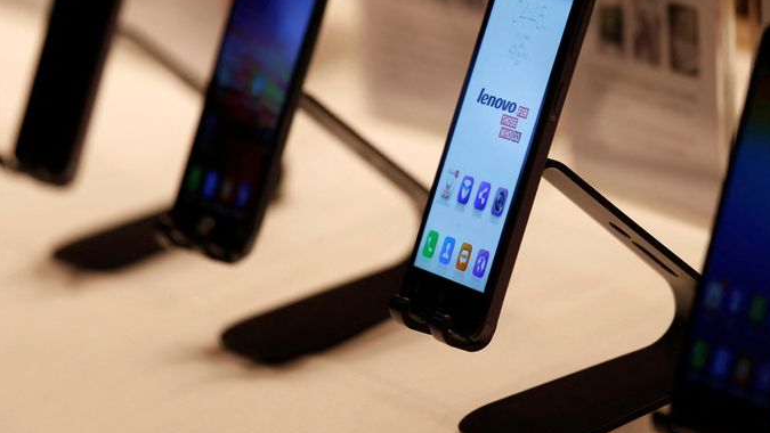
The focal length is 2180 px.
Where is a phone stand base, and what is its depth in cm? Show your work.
Position in the image: (316, 319)
Endpoints: (232, 351), (398, 285)
Size in the image = sqrt((398 - 232)^2 + (351 - 285)^2) = 179 px
Real size ≈ 6.7 cm
Distance from the camera = focal length * real size / size in the image = 2180 * 6.7 / 179 = 81.6 cm
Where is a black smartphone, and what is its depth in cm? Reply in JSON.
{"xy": [497, 140], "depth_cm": 71.3}
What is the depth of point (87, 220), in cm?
93.6
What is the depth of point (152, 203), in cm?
95.7
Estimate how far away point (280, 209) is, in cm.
93.7
